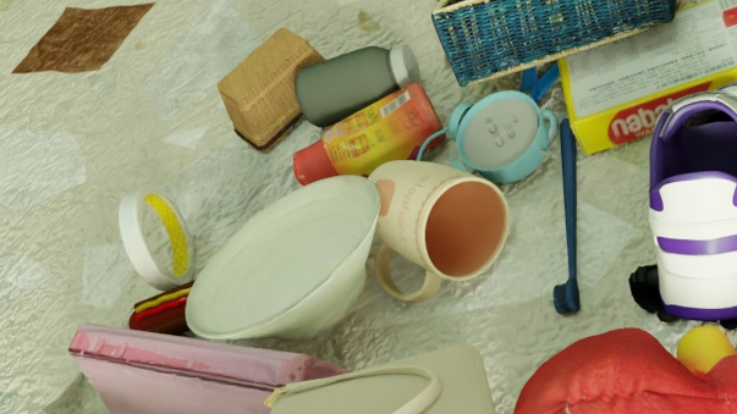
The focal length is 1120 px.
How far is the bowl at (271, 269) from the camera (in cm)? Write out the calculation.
Endpoints: (192, 332), (376, 186)
True span ≈ 18.1 cm
Span in the image = √((376 - 192)² + (332 - 186)²) = 235 px
Depth = focal length · true span / span in the image = 1120 · 18.1 / 235 = 86.3 cm
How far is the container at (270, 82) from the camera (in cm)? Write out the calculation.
Endpoints: (233, 128), (314, 47)
True span ≈ 11.0 cm
Span in the image = √((314 - 233)² + (128 - 47)²) = 115 px
Depth = focal length · true span / span in the image = 1120 · 11.0 / 115 = 107.1 cm
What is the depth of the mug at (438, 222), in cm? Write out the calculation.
Endpoints: (420, 161), (420, 301)
True span ≈ 11.0 cm
Span in the image = 301 - 161 = 140 px
Depth = focal length · true span / span in the image = 1120 · 11.0 / 140 = 88.0 cm
